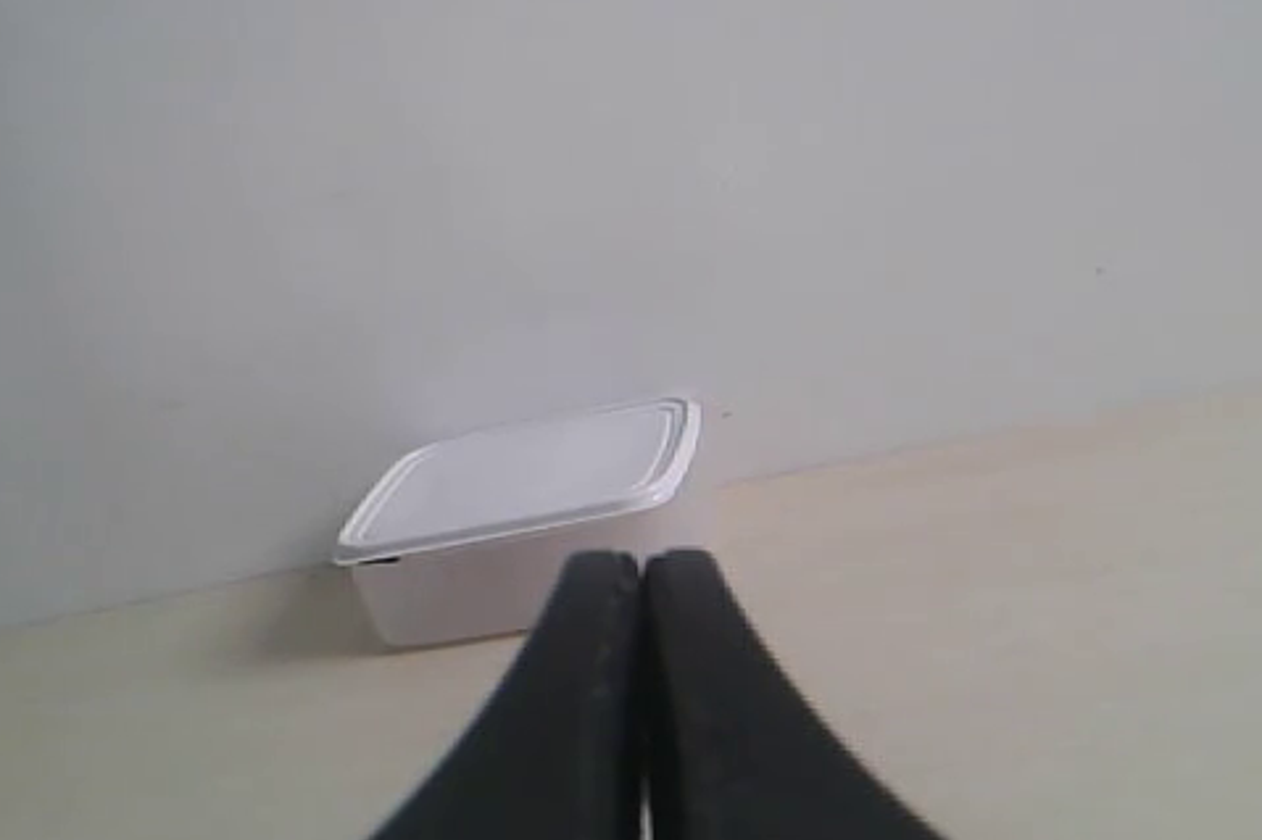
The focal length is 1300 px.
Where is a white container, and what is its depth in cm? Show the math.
Pixel: (454, 546)
Edges: (335, 560), (701, 495)
Size in pixels = √((701 - 335)² + (560 - 495)²) = 372 px
Real size ≈ 18.8 cm
Distance = focal length × real size / size in pixels = 1300 × 18.8 / 372 = 65.7 cm
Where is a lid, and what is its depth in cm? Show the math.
Pixel: (599, 464)
Edges: (360, 507), (695, 446)
Size in pixels = √((695 - 360)² + (507 - 446)²) = 341 px
Real size ≈ 18.8 cm
Distance = focal length × real size / size in pixels = 1300 × 18.8 / 341 = 71.7 cm
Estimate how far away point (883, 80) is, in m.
0.65
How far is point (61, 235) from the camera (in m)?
0.75
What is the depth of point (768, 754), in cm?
8.2
